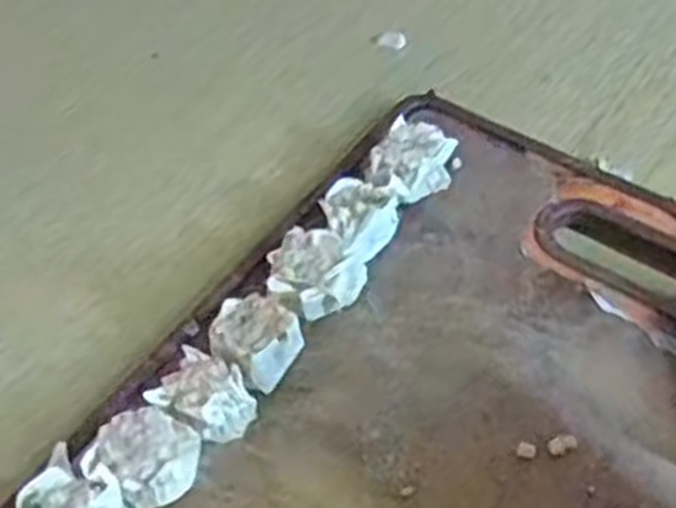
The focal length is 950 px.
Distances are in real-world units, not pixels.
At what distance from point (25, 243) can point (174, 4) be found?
0.616 ft

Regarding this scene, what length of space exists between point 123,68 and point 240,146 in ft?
0.305

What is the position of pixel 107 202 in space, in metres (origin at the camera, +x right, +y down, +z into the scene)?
(-0.112, -0.025, 0.463)

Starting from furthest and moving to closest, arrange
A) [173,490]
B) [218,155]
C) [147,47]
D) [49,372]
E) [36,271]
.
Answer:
1. [147,47]
2. [218,155]
3. [36,271]
4. [49,372]
5. [173,490]

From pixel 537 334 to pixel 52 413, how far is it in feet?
0.653

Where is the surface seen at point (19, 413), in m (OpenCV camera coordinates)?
(-0.130, 0.065, 0.388)

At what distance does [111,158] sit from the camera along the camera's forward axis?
1.585 ft

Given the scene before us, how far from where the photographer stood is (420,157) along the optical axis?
0.419 m

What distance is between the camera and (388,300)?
398mm

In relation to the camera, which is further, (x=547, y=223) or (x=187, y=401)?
(x=547, y=223)

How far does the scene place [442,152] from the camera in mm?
423

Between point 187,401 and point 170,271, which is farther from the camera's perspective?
point 170,271

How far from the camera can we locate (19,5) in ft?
1.809

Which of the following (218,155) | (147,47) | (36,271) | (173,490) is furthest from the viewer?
(147,47)

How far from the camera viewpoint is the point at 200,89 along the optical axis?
1.687 feet

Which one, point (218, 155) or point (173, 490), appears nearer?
point (173, 490)

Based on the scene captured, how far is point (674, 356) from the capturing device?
37.5 centimetres

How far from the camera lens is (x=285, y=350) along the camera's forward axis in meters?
0.372

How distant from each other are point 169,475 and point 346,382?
0.252ft

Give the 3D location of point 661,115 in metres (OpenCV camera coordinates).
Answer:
(0.165, -0.070, 0.483)

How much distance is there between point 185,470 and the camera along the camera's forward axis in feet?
1.134

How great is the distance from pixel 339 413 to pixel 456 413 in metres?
0.045

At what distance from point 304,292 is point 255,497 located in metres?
0.083
